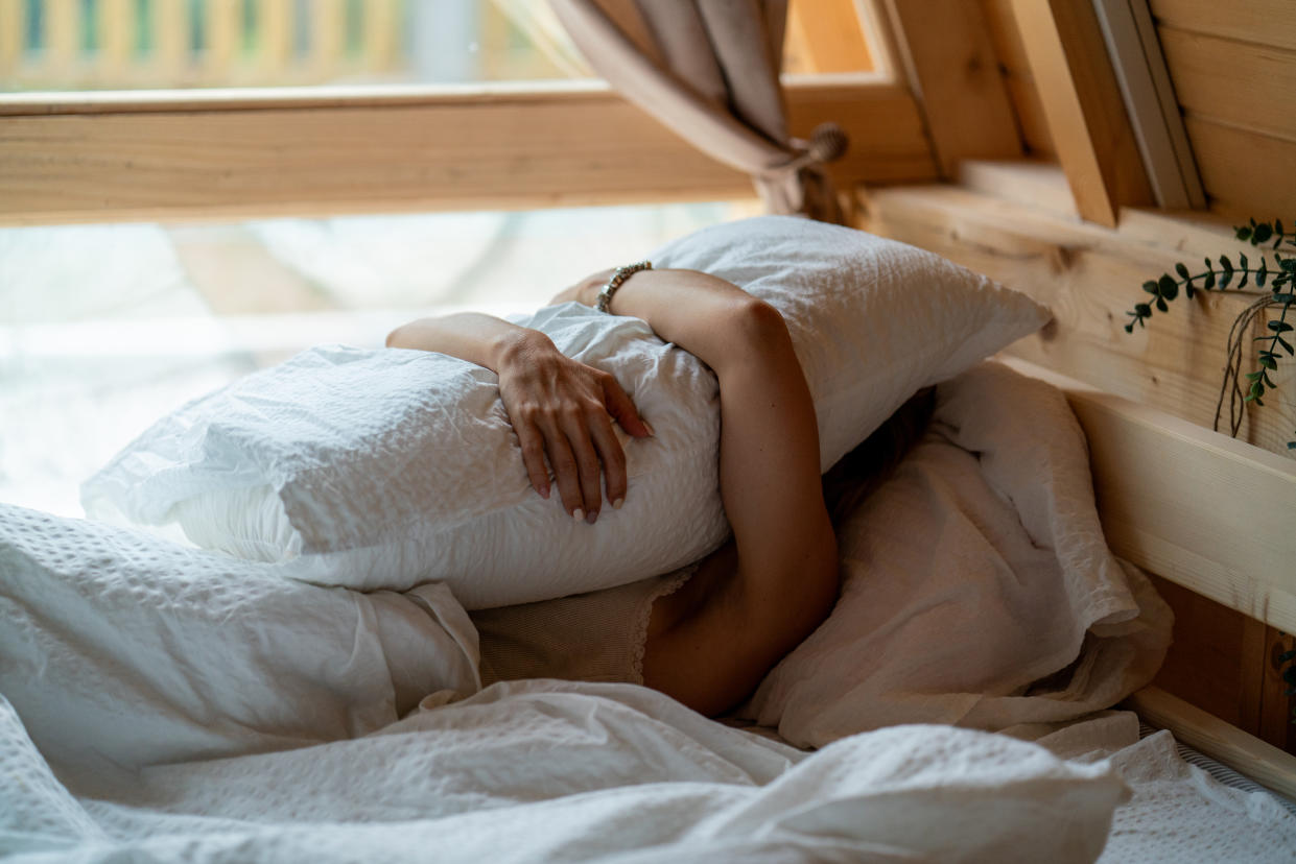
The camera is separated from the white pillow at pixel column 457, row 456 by 1.26 m.
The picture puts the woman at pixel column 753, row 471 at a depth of 1.35 m.
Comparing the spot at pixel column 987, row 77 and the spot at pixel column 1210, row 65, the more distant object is the spot at pixel column 987, row 77.
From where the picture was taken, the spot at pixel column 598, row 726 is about 1.20 m away.
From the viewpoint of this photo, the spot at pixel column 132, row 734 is 1.19 m away.
